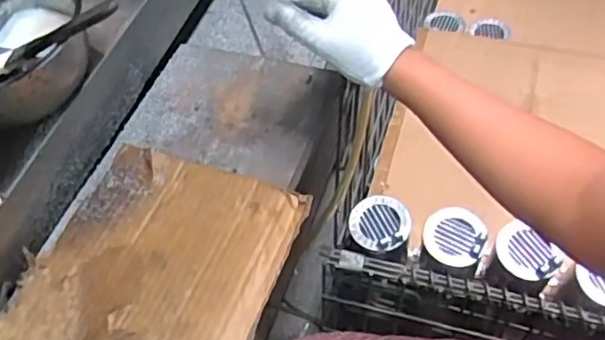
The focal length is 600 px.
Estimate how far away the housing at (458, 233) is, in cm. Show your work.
Opposite edges: (422, 237), (487, 237)
Physical size ≈ 9.2 cm
Size in pixels = 487 − 422 = 65 px
Distance = focal length × physical size ÷ size in pixels = 600 × 9.2 ÷ 65 = 84.9 cm
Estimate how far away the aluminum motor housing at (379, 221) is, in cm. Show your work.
Opposite edges: (347, 224), (411, 224)
Physical size ≈ 9.2 cm
Size in pixels = 411 − 347 = 64 px
Distance = focal length × physical size ÷ size in pixels = 600 × 9.2 ÷ 64 = 86.2 cm
